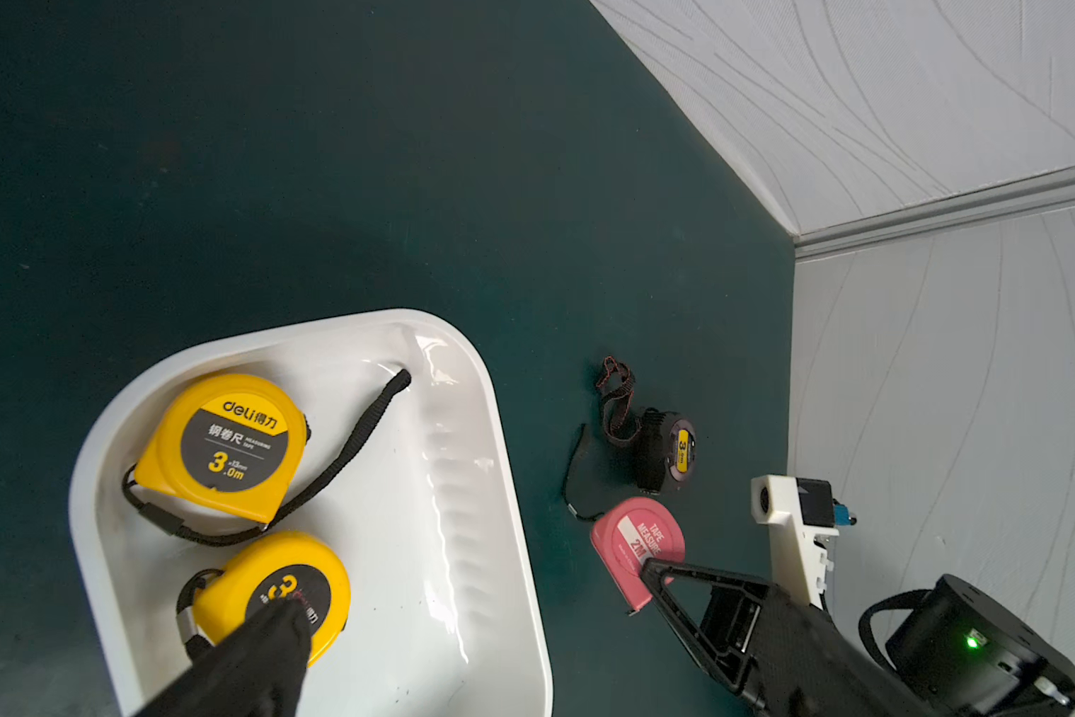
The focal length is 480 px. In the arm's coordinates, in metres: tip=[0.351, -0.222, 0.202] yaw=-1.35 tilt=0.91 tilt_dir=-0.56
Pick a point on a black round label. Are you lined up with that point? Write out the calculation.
Black round label: at (296, 581)
Spot straight below the gripper: (282, 511)
Gap right in the image ≈ 0.001 m
Gap up in the image ≈ -0.025 m
Image right, in the arm's axes = (cos(yaw), sin(yaw)) = (cos(-1.35), sin(-1.35)) = (0.219, -0.976)
Image up, in the arm's axes = (-sin(yaw), cos(yaw)) = (0.976, 0.219)
Move = gap right * image right + gap up * image up = 0.001 * (0.219, -0.976) + (-0.025) * (0.976, 0.219) = (-0.024, -0.006) m
New position = tip + move = (0.351, -0.222) + (-0.024, -0.006) = (0.327, -0.228) m
Length of the move = sqrt((-0.024)^2 + (-0.006)^2) = 0.025 m
Lined up (within 0.02 m)? 0.025 >= 0.02, so no
